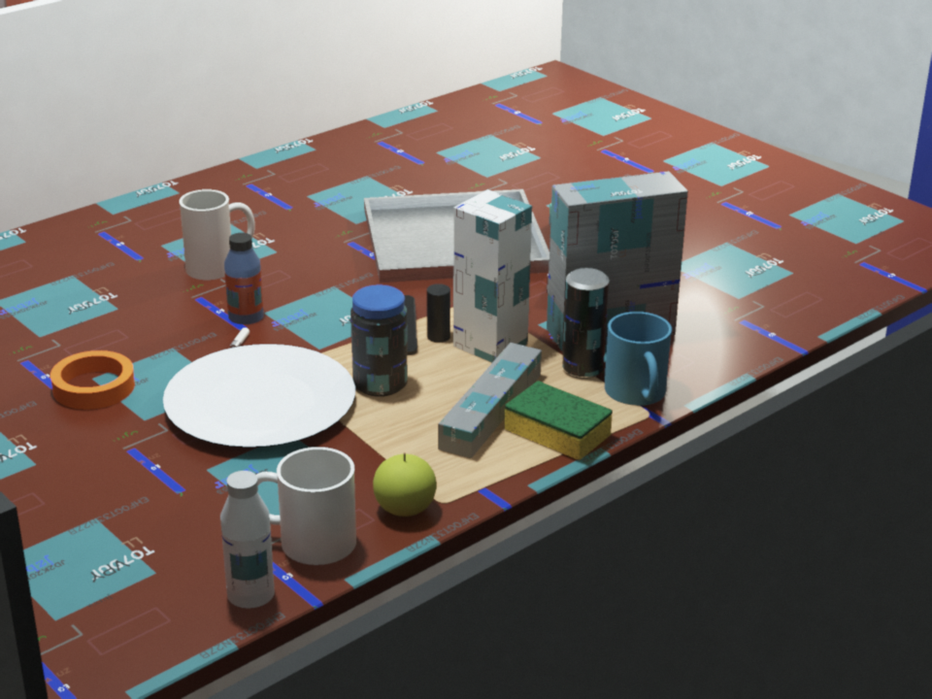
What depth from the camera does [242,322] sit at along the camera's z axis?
84.43 inches

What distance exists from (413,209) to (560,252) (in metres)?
0.46

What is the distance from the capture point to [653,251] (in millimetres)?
2056

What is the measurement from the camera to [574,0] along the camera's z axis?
199.85 inches

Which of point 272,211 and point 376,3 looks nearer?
point 272,211

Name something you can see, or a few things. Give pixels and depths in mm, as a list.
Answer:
- box (488, 400): 1917 mm
- can (584, 322): 1987 mm

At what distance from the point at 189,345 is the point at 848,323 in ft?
2.88

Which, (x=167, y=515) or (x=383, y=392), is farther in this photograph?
(x=383, y=392)

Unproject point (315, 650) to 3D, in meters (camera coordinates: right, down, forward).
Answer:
(-0.121, 0.241, 1.286)

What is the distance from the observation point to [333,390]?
198.1cm

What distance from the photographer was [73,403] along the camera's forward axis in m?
1.96

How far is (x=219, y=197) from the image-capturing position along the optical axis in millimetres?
2253

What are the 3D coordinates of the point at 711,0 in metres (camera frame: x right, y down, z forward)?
(0.724, -1.031, 4.748)

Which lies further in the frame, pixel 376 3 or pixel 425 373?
pixel 376 3

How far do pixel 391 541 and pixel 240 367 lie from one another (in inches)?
15.76

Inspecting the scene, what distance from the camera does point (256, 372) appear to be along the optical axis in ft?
6.66

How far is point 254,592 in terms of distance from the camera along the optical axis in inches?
64.41

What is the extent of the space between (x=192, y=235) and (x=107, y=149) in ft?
1.02
